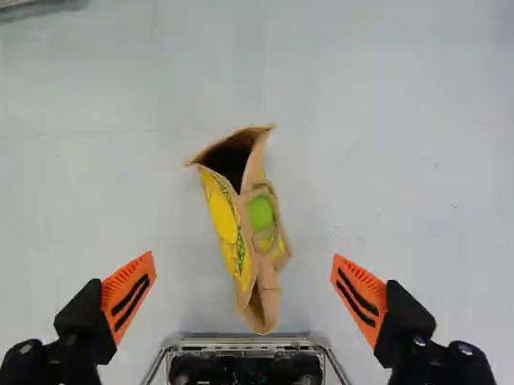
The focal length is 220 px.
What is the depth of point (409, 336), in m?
0.11
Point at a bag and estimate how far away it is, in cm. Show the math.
Position in the image: (245, 232)
Opposite edges: (228, 137), (254, 331)
Size in the image = sqrt((254 - 228)^2 + (331 - 137)^2) = 196 px
Real size: about 43.9 cm
Depth = focal length * real size / size in the image = 220 * 43.9 / 196 = 49.3 cm
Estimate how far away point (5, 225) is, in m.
0.80
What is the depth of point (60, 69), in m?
0.77
